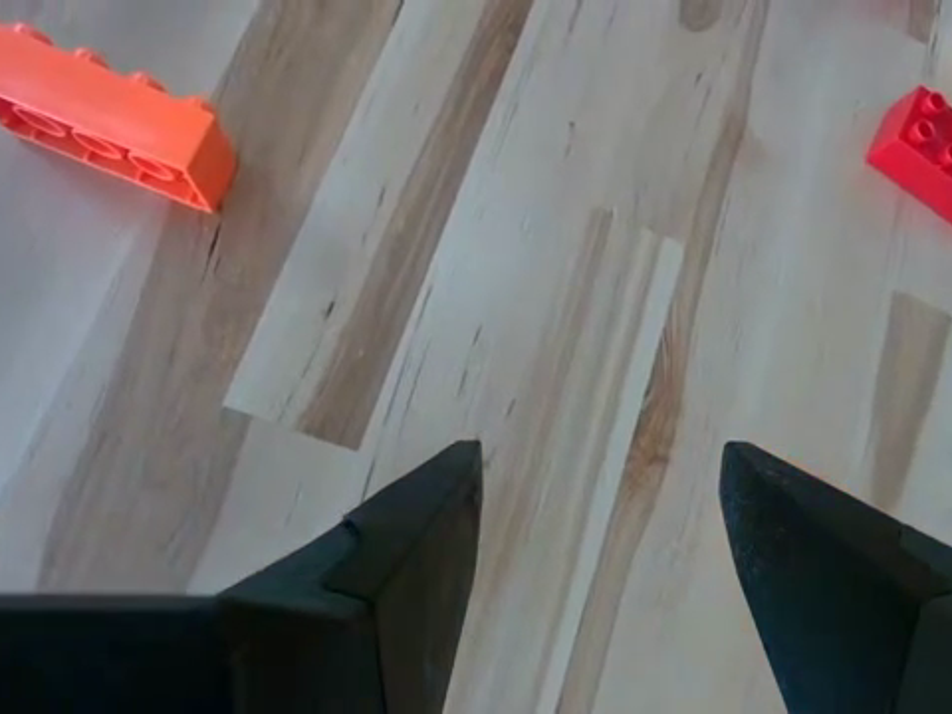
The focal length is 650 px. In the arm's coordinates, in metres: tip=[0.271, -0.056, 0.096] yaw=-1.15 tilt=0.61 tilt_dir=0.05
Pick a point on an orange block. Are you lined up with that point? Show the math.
Orange block: at (94, 139)
Going straight down, the gripper lands at: (503, 488)
Gap right in the picture ≈ -0.127 m
Gap up in the picture ≈ 0.100 m
Picture right, in the arm's axes = (cos(yaw), sin(yaw)) = (cos(-1.15), sin(-1.15)) = (0.408, -0.913)
Picture up, in the arm's axes = (-sin(yaw), cos(yaw)) = (0.913, 0.408)
Move = gap right × picture right + gap up × picture up = -0.127 × (0.408, -0.913) + 0.100 × (0.913, 0.408) = (0.039, 0.157) m
Target = tip + move = (0.271, -0.056) + (0.039, 0.157) = (0.310, 0.101) m
Length of the move = √(0.039² + 0.157²) = 0.162 m
Lined up (within 0.02 m)? 0.162 ≥ 0.02, so no
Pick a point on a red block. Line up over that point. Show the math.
Red block: at (949, 163)
Going straight down, the gripper lands at: (503, 488)
Gap right in the picture ≈ 0.179 m
Gap up in the picture ≈ 0.130 m
Picture right, in the arm's axes = (cos(yaw), sin(yaw)) = (cos(-1.15), sin(-1.15)) = (0.408, -0.913)
Picture up, in the arm's axes = (-sin(yaw), cos(yaw)) = (0.913, 0.408)
Move = gap right × picture right + gap up × picture up = 0.179 × (0.408, -0.913) + 0.130 × (0.913, 0.408) = (0.192, -0.110) m
Target = tip + move = (0.271, -0.056) + (0.192, -0.110) = (0.463, -0.166) m
Length of the move = √(0.192² + (-0.110)²) = 0.221 m
Lined up before the move (within 0.02 m)? 0.221 ≥ 0.02, so no
